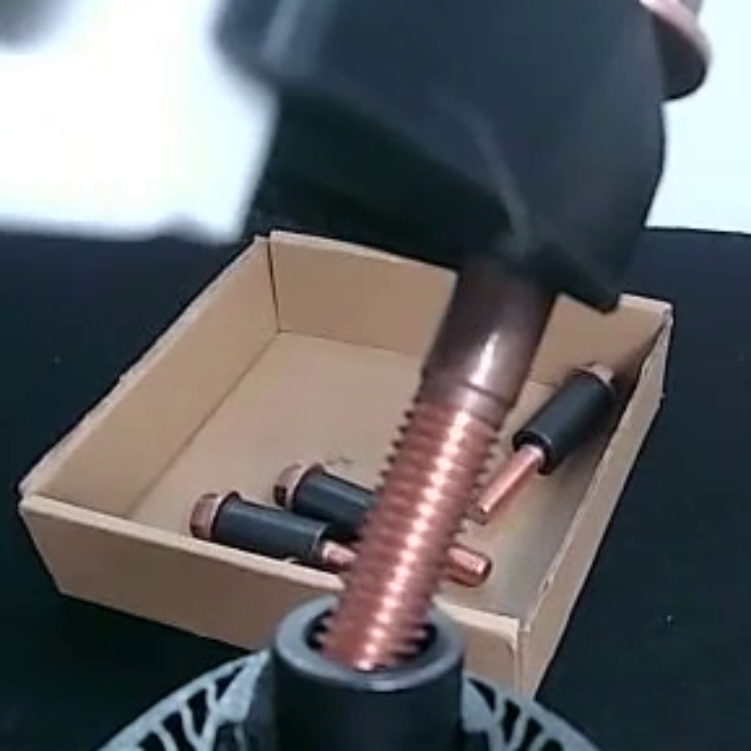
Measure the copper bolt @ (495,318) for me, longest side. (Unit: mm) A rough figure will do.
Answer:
42 mm
